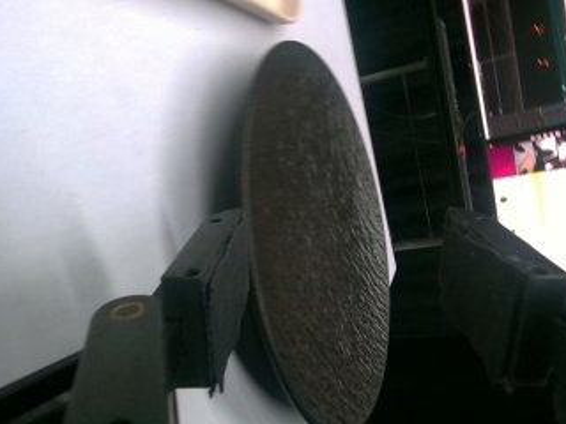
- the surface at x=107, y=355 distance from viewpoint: 2 in
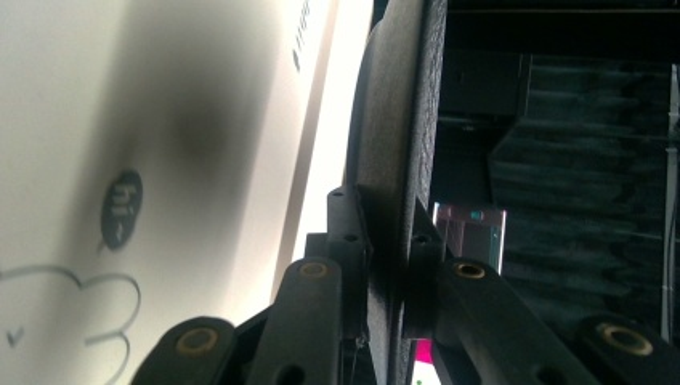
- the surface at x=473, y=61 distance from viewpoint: 58 in
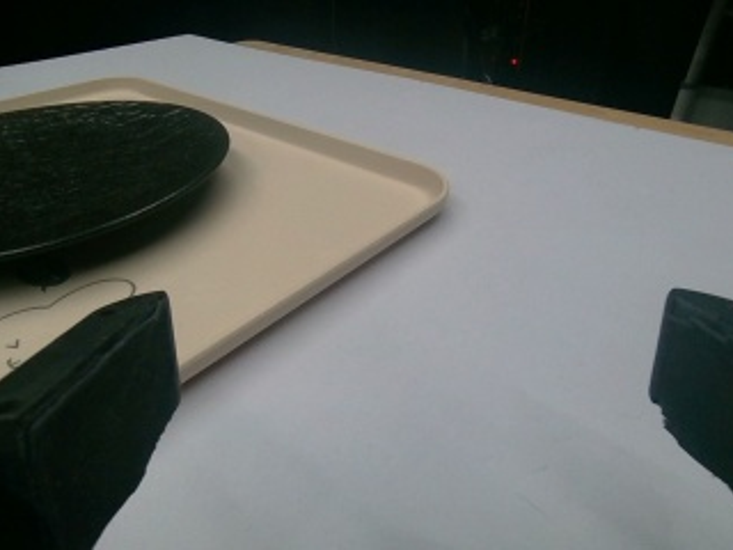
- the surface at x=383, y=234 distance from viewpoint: 9 in
